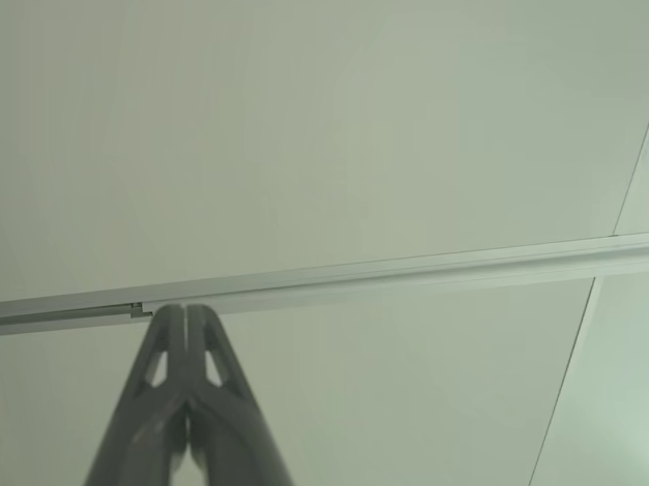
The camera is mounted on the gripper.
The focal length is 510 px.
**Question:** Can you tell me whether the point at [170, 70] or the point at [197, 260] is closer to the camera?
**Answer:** The point at [170, 70].

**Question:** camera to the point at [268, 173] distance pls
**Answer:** 714 millimetres.

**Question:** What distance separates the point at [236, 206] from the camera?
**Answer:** 716 millimetres.

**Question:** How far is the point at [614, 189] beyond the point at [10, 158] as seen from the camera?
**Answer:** 344 millimetres.

